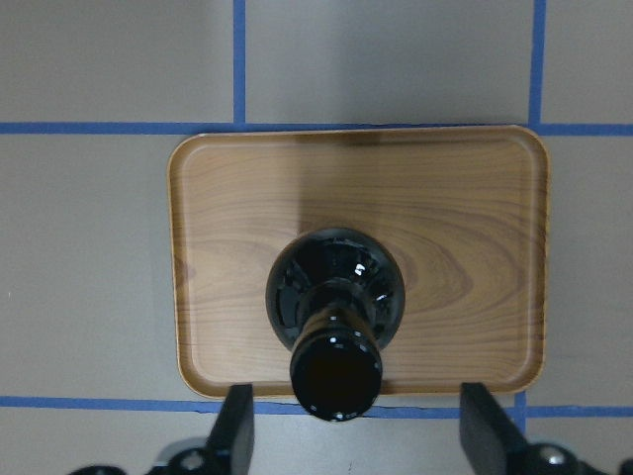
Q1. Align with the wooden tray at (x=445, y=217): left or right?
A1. right

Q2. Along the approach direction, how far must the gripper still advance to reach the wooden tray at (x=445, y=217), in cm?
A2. 22.7 centimeters

